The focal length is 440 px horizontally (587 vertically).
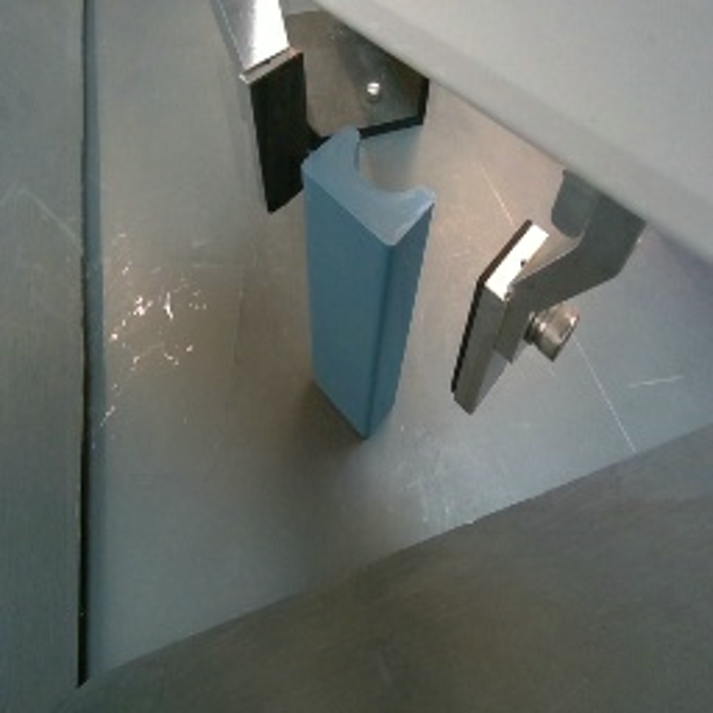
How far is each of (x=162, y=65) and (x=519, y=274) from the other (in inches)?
12.77

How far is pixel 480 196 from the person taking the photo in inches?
11.01

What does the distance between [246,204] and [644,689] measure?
251 millimetres

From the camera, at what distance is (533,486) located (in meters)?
0.202

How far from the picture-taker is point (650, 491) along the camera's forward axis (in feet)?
0.572

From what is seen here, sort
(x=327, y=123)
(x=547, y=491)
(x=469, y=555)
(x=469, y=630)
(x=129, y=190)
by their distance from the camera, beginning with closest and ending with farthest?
(x=469, y=630) < (x=469, y=555) < (x=547, y=491) < (x=129, y=190) < (x=327, y=123)

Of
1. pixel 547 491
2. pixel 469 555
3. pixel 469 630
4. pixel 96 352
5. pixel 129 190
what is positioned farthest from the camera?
pixel 129 190

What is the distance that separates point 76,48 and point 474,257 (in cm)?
30.3

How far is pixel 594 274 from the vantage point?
0.090 meters

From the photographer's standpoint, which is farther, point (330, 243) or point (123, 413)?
point (123, 413)

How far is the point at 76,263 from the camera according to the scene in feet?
0.756

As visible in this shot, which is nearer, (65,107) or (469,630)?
(469,630)

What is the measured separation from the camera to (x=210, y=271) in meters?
0.247

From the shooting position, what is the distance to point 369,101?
305 millimetres

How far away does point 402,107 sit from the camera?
30.4 cm

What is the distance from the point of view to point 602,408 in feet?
0.720

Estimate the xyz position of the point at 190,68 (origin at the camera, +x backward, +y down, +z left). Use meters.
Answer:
(-0.327, -0.164, 0.120)

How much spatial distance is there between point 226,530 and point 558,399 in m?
0.168

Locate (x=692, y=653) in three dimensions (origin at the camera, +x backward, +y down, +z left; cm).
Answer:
(-11.3, 5.8, -9.0)

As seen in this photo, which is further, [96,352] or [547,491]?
[96,352]

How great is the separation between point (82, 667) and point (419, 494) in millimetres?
144

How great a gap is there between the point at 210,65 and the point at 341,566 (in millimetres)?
294

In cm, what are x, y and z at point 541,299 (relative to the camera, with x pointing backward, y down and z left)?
(-10.3, -1.0, -4.6)
